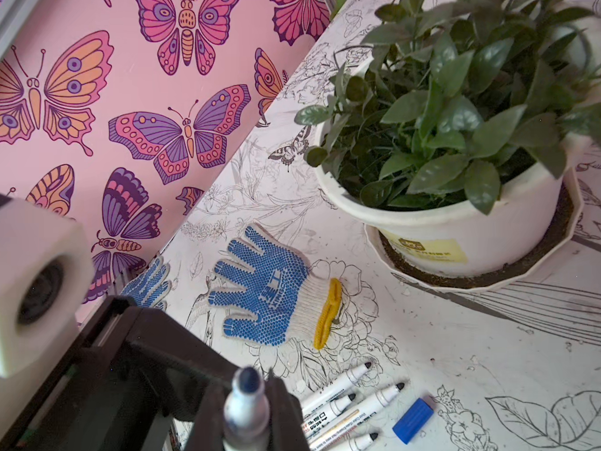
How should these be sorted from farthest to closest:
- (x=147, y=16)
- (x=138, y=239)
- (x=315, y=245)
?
(x=138, y=239) > (x=147, y=16) > (x=315, y=245)

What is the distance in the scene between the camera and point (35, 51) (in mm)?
395

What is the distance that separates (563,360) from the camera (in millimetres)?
251

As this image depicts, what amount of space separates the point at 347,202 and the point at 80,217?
56.8 cm

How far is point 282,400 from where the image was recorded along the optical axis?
0.266 feet

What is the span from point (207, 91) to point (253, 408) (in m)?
0.616

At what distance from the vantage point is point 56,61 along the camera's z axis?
16.37 inches

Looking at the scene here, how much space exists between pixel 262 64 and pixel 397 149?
1.727ft

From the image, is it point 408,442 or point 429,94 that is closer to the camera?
point 429,94

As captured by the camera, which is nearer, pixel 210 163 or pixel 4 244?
pixel 4 244

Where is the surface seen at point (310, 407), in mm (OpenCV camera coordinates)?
(7, 169, 304)

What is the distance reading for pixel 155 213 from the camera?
2.053ft

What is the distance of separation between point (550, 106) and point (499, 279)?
0.164m

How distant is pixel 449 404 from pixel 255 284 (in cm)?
23.9

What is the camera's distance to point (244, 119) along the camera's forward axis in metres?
0.660

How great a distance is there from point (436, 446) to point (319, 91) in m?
0.474

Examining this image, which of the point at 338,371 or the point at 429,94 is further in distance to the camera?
the point at 338,371

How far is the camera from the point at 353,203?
21.7 cm

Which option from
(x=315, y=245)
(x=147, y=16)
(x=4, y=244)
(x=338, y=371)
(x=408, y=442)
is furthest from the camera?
(x=147, y=16)

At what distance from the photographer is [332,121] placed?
213mm

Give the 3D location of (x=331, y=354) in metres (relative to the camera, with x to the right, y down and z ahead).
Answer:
(0.029, 0.128, 0.328)

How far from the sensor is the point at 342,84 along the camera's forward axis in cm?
19.5

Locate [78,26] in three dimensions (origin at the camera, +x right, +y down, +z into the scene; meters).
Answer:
(-0.351, -0.297, 0.417)
